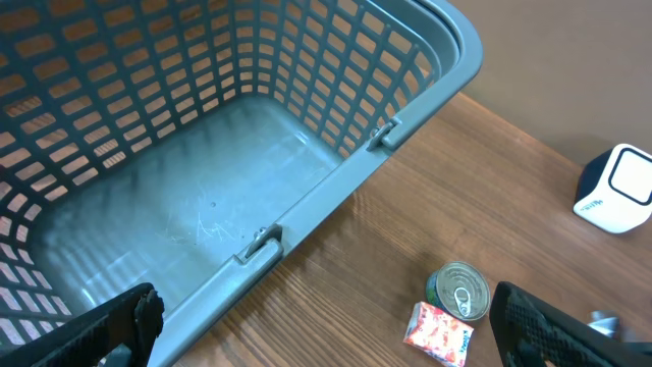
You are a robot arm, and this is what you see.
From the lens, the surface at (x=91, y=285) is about 35 centimetres away.
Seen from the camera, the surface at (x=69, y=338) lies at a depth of 6 centimetres.
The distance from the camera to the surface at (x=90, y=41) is 30 centimetres.
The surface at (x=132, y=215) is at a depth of 40 centimetres.
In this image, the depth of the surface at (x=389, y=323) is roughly 42 centimetres.
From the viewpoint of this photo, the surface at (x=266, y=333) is 39 centimetres away.
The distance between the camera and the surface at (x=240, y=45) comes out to 44 centimetres.
